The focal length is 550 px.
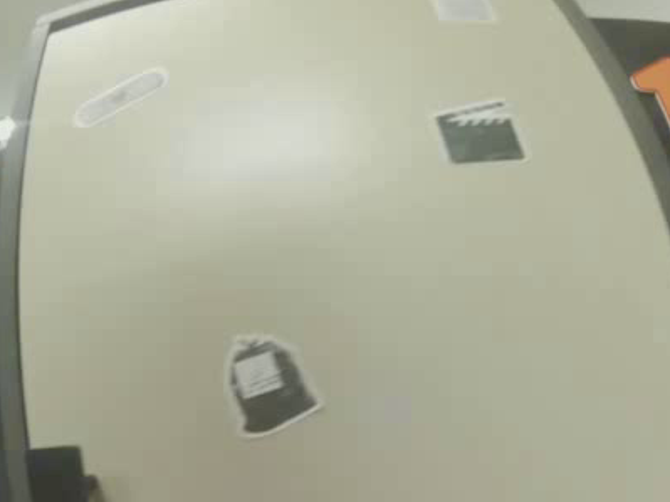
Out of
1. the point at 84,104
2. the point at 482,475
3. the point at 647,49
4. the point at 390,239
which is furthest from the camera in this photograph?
the point at 647,49

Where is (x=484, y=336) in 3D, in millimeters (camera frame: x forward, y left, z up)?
(222, -63, -39)

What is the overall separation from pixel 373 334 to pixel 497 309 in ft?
0.179

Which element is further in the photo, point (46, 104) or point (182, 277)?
point (46, 104)

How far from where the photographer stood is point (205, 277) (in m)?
0.246

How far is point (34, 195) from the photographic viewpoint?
0.278 m

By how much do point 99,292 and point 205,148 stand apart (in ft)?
0.320

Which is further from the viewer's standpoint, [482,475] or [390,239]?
[390,239]

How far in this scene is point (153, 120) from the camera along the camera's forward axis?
28.6 cm

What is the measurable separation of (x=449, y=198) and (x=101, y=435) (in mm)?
202

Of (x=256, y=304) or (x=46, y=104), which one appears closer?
(x=256, y=304)

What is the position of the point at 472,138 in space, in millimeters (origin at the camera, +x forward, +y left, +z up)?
(259, -65, 66)

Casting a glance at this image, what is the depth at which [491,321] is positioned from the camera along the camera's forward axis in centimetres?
22.4

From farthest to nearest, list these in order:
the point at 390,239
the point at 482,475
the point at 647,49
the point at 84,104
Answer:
the point at 647,49, the point at 84,104, the point at 390,239, the point at 482,475

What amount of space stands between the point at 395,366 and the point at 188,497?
0.112m

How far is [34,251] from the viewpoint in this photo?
26.4 centimetres

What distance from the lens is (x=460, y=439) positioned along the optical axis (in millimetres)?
207

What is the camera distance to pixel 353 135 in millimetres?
267

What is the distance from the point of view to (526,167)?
0.823 feet

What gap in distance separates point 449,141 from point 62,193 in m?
0.200

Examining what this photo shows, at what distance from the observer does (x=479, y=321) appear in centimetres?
22.5

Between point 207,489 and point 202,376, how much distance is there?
0.187 ft

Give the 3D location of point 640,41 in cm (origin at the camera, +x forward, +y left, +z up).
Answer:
(83.5, -54.2, 49.6)
